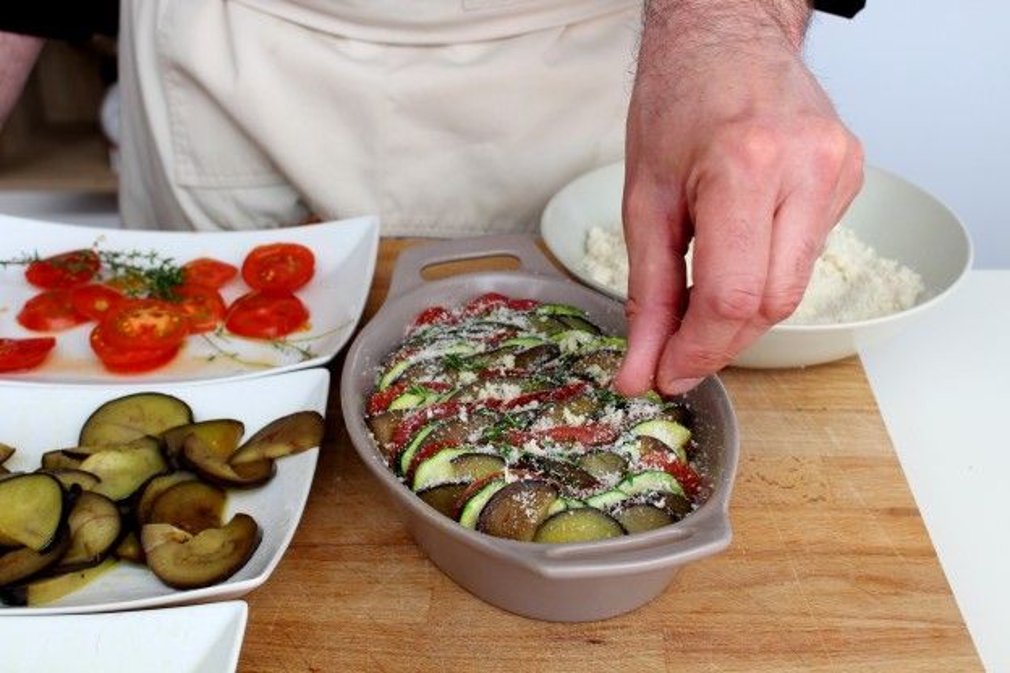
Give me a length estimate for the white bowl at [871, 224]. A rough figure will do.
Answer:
About 9 in.
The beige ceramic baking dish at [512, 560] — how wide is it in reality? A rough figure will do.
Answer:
7 in
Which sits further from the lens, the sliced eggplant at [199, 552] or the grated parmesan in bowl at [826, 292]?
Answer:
The grated parmesan in bowl is the more distant one.
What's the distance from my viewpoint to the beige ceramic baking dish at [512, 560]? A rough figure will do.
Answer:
The depth is 25 in.
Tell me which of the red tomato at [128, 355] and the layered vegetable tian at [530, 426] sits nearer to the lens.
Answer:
Looks like the layered vegetable tian.
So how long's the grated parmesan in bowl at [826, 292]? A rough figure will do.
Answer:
Around 7 in long.
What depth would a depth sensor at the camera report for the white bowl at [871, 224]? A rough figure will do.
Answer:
Somewhere near 37 in.
